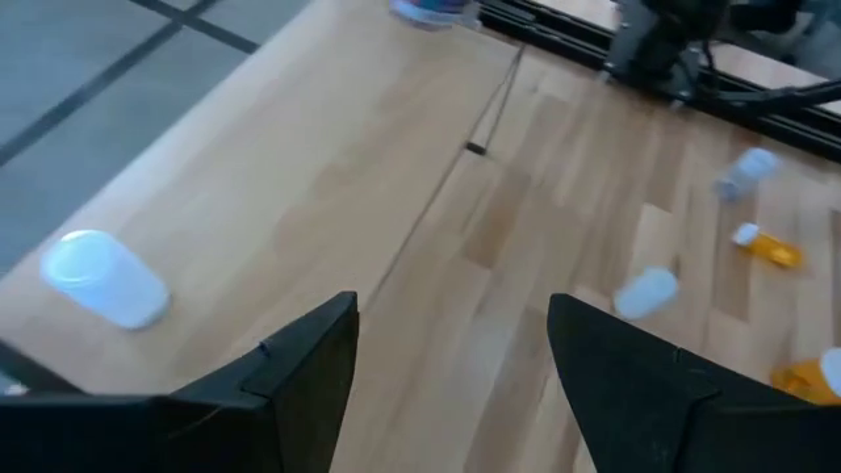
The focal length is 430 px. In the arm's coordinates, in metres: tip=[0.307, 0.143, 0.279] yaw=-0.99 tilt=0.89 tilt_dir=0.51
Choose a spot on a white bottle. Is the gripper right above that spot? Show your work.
White bottle: pixel (95, 271)
Spot straight below the gripper: (406, 439)
Gap right in the image: about -0.156 m
Gap up in the image: about 0.049 m
Image right, in the arm's axes = (cos(yaw), sin(yaw)) = (cos(-0.99), sin(-0.99)) = (0.549, -0.836)
Image up, in the arm's axes = (-sin(yaw), cos(yaw)) = (0.836, 0.549)
Move = gap right * image right + gap up * image up = -0.156 * (0.549, -0.836) + 0.049 * (0.836, 0.549) = (-0.045, 0.157) m
Goal = tip + move = (0.307, 0.143) + (-0.045, 0.157) = (0.262, 0.300) m
Length of the move = sqrt((-0.045)^2 + 0.157^2) = 0.163 m
Lined up (within 0.02 m)? 0.163 >= 0.02, so no
